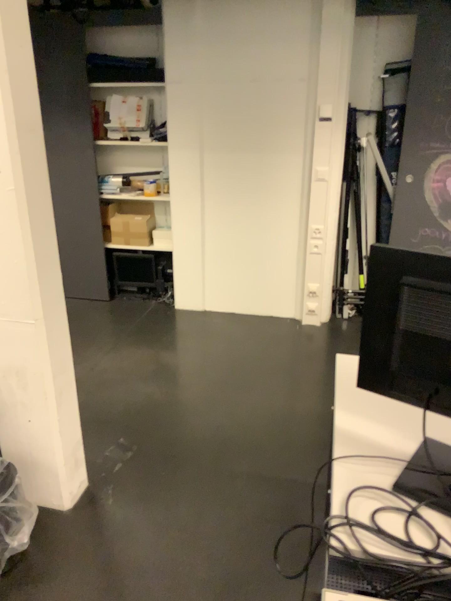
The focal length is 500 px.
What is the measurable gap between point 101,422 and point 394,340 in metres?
1.85

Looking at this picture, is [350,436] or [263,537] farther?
[263,537]

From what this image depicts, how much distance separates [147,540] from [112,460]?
0.50 metres

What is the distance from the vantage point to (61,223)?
3.93 metres

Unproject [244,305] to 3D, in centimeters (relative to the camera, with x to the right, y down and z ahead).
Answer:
(15, 9, 384)

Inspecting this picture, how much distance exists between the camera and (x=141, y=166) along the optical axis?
13.0 ft

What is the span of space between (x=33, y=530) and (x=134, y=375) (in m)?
1.19

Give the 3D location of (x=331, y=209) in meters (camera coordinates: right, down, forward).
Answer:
(0.75, -0.60, 3.49)

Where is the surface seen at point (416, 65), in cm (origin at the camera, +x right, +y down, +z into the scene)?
(119, -142, 308)

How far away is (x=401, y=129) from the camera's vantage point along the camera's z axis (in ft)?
10.7

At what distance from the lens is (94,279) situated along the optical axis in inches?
161

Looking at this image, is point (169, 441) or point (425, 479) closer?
point (425, 479)

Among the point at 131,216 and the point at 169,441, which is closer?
the point at 169,441

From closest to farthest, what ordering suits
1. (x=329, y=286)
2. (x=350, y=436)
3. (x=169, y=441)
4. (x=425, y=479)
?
1. (x=425, y=479)
2. (x=350, y=436)
3. (x=169, y=441)
4. (x=329, y=286)

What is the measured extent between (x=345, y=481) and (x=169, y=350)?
2300mm

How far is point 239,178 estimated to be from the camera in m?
3.51

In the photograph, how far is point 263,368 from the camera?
10.0ft

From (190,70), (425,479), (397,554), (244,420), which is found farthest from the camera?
(190,70)

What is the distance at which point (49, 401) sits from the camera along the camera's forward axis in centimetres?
180

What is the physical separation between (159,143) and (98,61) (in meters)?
0.70

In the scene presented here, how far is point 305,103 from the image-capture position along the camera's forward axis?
3211mm

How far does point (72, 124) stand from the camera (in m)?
3.70

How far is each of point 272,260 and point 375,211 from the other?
847 mm
